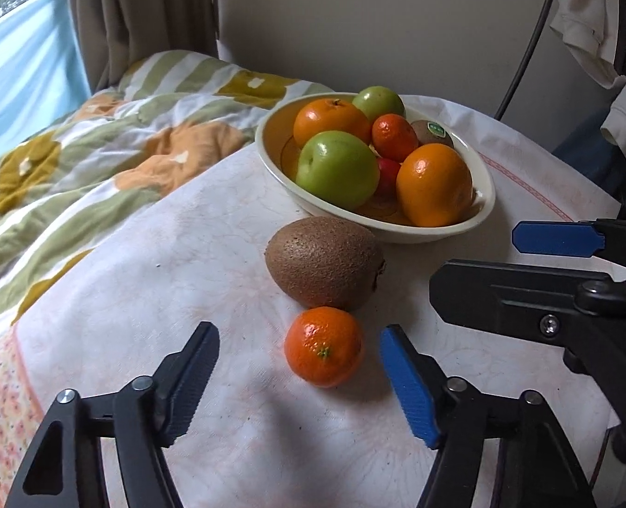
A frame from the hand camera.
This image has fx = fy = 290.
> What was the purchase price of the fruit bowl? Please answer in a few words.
The photo cannot show that.
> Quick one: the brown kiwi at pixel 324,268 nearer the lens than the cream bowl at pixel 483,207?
yes
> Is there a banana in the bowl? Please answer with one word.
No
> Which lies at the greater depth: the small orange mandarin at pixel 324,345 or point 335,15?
point 335,15
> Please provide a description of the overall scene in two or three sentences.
A bowl of assorted fruit rests on a surface covered with a pale cloth, with a brown fuzzy fruit and a small orange citrus fruit placed in front of it. Patterned bedding in green, white, orange and yellow lies to the left. Black gripper parts, some with blue pads, are visible in the foreground and at the right.
